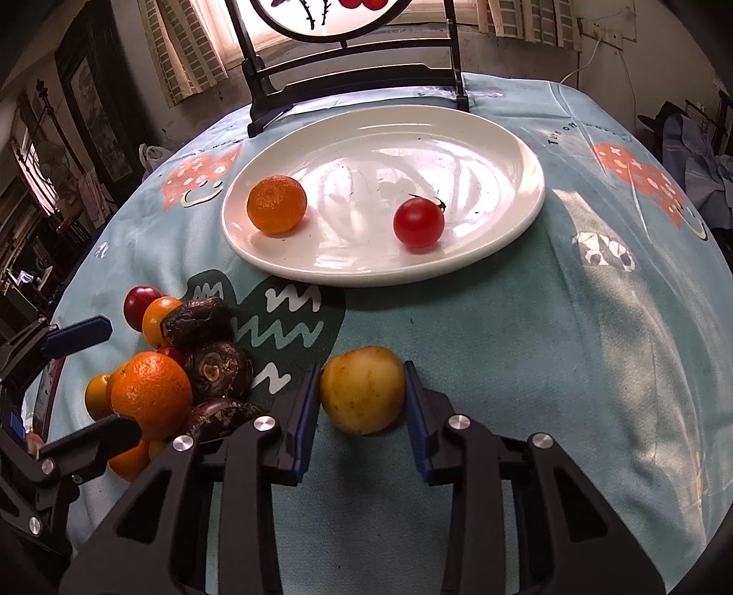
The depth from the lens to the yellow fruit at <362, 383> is 10.1 centimeters.
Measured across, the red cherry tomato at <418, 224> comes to 3.0 centimeters.
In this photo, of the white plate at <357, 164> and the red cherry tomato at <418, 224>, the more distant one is the white plate.
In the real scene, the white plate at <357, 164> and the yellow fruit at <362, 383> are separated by 21.7 centimeters, point to point.
